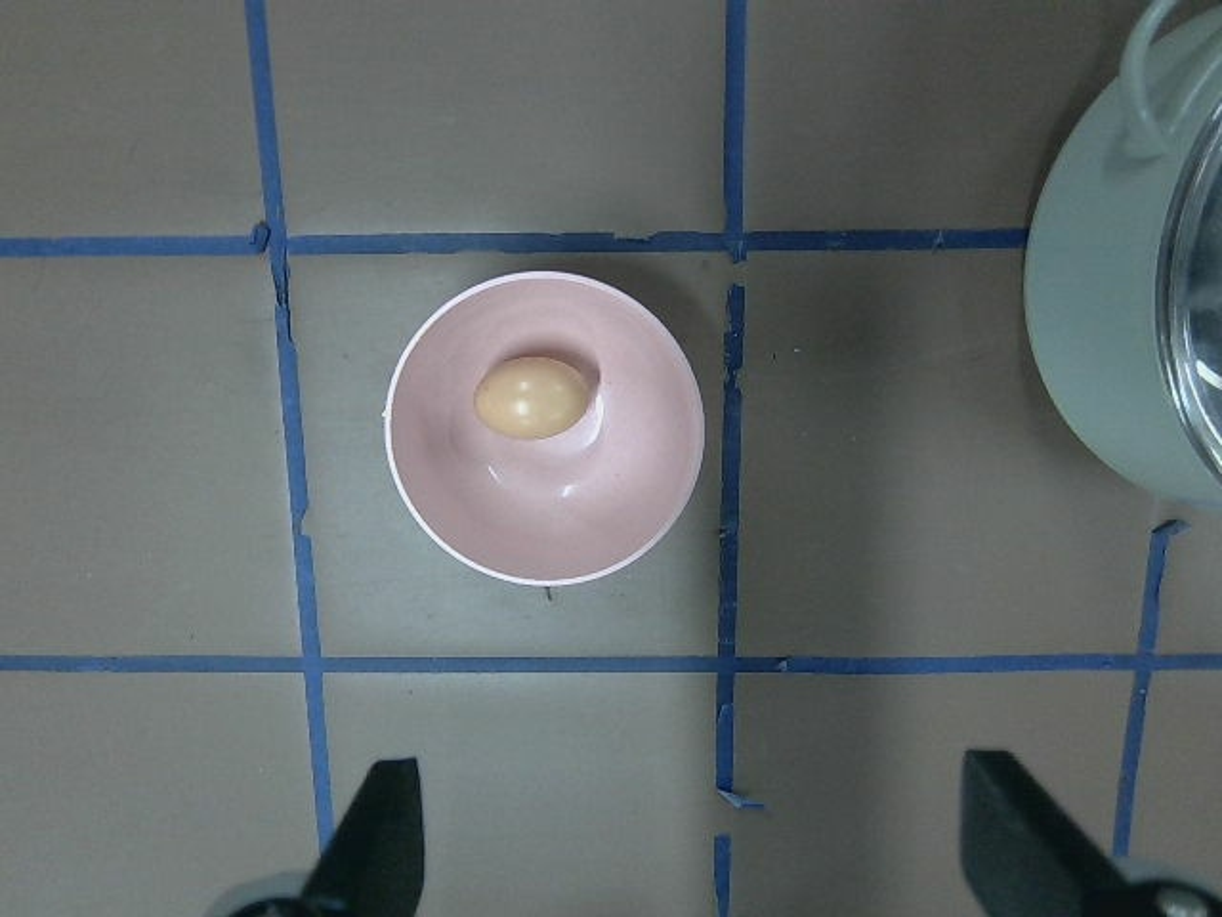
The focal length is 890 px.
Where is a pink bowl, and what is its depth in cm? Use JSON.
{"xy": [558, 511], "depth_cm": 47.1}
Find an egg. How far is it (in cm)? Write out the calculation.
Pixel: (531, 396)
Edge pixels: (474, 397), (589, 397)
Span in the image = 589 - 474 = 115 px
Physical span ≈ 5.7 cm
Distance from the camera = focal length * physical span / span in the image = 890 * 5.7 / 115 = 44.1 cm
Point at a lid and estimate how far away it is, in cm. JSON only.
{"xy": [1190, 266], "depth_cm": 34.3}
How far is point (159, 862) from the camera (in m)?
0.546
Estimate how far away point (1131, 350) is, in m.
0.385
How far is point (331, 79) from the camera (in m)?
0.444
